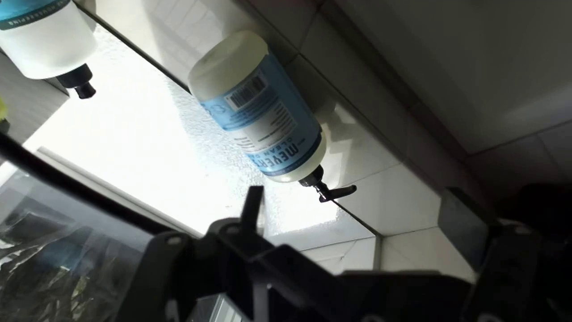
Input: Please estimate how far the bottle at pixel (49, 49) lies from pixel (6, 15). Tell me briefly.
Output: Looks like 30 mm.
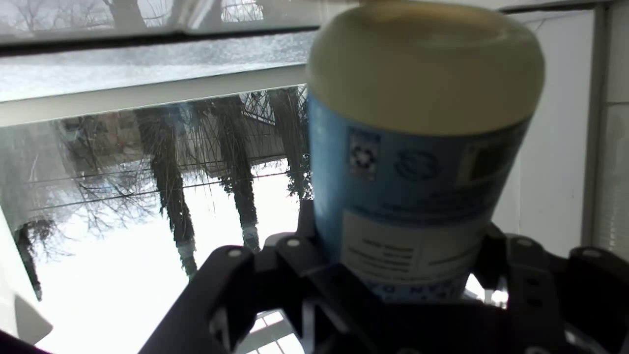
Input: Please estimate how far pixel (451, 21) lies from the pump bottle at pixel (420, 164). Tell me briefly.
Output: Looks like 39 mm.
